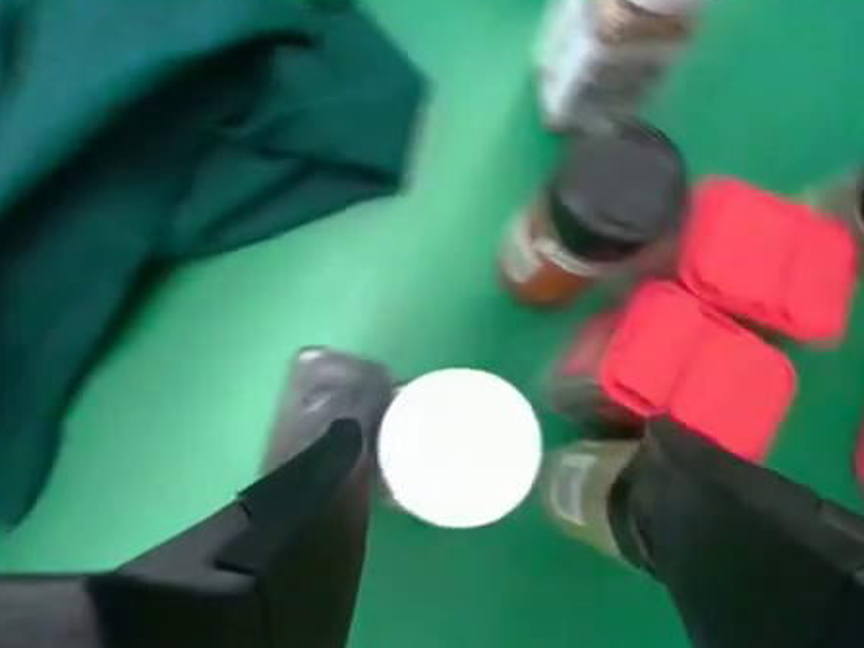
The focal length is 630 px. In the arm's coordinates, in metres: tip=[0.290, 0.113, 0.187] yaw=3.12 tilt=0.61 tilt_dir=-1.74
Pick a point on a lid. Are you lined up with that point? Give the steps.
Lid: at (459, 432)
Where the gripper would land if lowered vertically: (454, 472)
Gap right in the picture ≈ 0.001 m
Gap up in the picture ≈ 0.012 m
Picture right, in the arm's axes = (cos(yaw), sin(yaw)) = (cos(3.12), sin(3.12)) = (-1.000, 0.022)
Picture up, in the arm's axes = (-sin(yaw), cos(yaw)) = (-0.022, -1.000)
Move = gap right × picture right + gap up × picture up = 0.001 × (-1.000, 0.022) + 0.012 × (-0.022, -1.000) = (-0.001, -0.012) m
Target = tip + move = (0.290, 0.113) + (-0.001, -0.012) = (0.289, 0.101) m
Length of the move = √((-0.001)² + (-0.012)²) = 0.012 m
Lined up (within 0.02 m)? 0.012 < 0.02, so yes
